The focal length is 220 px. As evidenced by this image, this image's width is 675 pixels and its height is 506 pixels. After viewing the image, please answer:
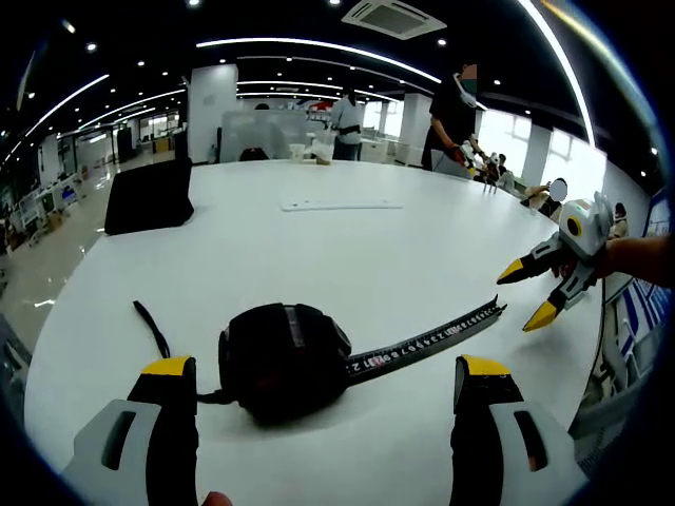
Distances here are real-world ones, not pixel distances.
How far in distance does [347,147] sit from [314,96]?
153.88 inches

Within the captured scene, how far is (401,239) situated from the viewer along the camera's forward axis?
0.417m

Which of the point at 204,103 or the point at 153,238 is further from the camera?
the point at 204,103

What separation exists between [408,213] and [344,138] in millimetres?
2455

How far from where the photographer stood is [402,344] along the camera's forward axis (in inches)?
7.98

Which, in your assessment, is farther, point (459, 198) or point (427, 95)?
point (427, 95)

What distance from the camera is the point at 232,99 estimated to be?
145.11 inches

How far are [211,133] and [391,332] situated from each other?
17.289 ft

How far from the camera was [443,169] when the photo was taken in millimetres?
1341

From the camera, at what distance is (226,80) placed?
3.352 m

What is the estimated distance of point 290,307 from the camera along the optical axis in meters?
0.129

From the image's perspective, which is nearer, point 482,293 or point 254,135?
point 482,293

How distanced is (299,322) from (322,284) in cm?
16.9

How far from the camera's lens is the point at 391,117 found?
5.274 m

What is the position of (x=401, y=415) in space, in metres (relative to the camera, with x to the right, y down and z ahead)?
(0.061, 0.138, 0.151)

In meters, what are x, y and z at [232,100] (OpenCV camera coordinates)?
(-2.208, -3.481, 3.696)

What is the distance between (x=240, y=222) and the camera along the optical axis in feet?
1.346
